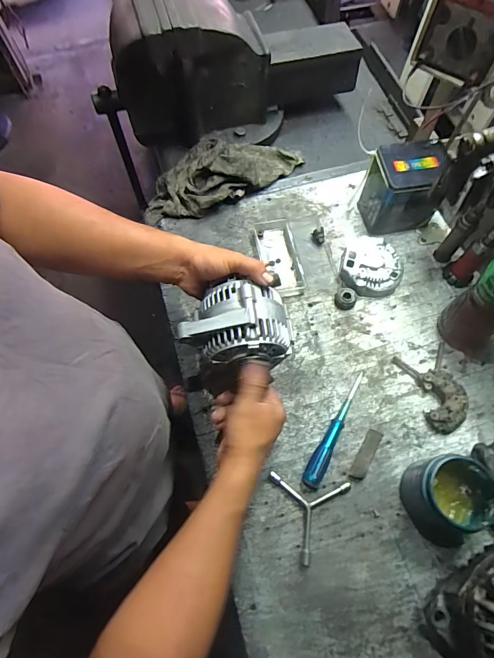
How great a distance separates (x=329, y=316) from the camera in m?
0.69

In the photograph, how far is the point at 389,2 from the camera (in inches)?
57.87

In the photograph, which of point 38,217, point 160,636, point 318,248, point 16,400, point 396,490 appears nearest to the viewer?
point 16,400

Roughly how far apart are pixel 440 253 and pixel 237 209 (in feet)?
1.33

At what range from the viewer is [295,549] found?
0.54 m

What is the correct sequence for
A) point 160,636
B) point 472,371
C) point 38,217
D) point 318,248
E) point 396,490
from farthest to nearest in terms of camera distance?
point 318,248 → point 472,371 → point 396,490 → point 38,217 → point 160,636

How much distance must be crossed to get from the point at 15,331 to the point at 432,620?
1.811 feet

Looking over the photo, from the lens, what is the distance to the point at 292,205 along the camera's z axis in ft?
2.63

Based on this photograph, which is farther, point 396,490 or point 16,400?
point 396,490

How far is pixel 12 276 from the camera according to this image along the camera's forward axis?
0.984 ft

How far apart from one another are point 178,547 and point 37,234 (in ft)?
1.26

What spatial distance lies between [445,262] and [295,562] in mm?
584

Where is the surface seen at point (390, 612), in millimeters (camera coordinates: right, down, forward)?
(193, 382, 514)

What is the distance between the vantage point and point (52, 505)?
0.27 m

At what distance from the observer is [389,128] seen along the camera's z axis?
3.094 ft

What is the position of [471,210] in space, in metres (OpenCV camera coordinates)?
(0.371, -0.195, 0.630)

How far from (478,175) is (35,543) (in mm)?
624

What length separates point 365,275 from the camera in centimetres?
69.0

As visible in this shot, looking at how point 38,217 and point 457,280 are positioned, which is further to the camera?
point 457,280

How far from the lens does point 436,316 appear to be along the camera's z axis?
0.69 m

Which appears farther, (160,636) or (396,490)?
(396,490)

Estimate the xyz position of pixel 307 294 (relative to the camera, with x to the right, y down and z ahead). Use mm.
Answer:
(112, -64, 710)

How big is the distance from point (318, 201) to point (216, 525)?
64.6cm
